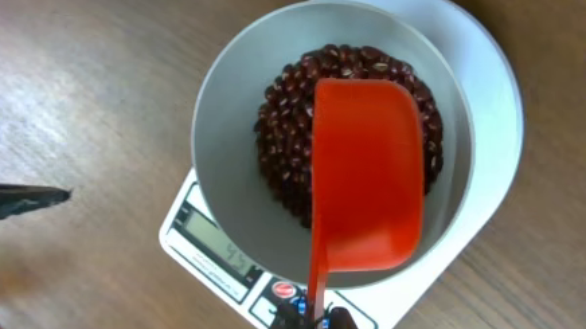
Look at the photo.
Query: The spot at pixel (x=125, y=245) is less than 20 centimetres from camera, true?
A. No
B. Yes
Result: A
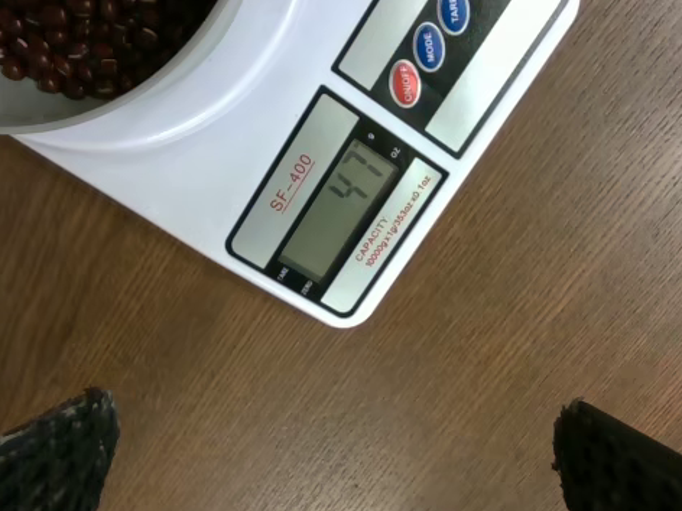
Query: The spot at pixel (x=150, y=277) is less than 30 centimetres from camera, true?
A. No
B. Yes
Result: B
